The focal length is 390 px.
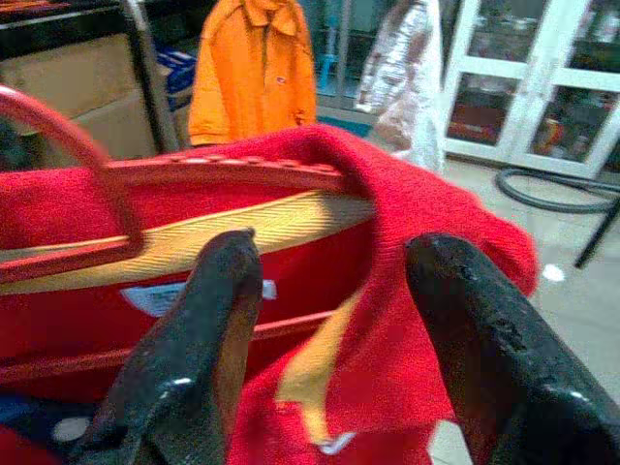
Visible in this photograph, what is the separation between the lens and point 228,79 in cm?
81.0

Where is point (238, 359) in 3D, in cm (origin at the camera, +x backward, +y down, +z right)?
(-7.5, 2.5, -1.4)

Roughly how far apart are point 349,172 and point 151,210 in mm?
70

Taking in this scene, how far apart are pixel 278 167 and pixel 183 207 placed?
0.037 meters

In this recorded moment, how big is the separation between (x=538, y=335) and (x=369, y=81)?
38.68 inches

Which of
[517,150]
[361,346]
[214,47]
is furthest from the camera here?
[517,150]

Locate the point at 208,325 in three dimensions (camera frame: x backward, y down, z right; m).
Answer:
(-0.064, 0.016, -0.017)

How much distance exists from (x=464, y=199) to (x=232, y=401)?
0.310ft

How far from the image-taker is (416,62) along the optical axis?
0.862 metres

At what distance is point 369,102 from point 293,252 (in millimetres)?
891

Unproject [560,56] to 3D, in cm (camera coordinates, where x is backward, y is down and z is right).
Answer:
(-130.2, -57.9, 84.1)

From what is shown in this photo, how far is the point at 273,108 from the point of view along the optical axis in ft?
3.086

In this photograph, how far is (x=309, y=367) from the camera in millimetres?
134

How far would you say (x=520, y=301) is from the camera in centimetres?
6.8

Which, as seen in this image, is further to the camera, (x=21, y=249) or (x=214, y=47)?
(x=214, y=47)

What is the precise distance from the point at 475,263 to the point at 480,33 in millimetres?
1568

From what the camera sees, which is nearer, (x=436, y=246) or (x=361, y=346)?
(x=436, y=246)

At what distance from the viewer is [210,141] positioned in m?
0.780

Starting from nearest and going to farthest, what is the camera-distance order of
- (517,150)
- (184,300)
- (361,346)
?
(184,300), (361,346), (517,150)

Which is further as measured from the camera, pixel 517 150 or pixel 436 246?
pixel 517 150

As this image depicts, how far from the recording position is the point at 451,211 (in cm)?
12.1

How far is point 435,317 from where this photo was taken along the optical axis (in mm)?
86

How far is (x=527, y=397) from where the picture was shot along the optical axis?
2.22 inches
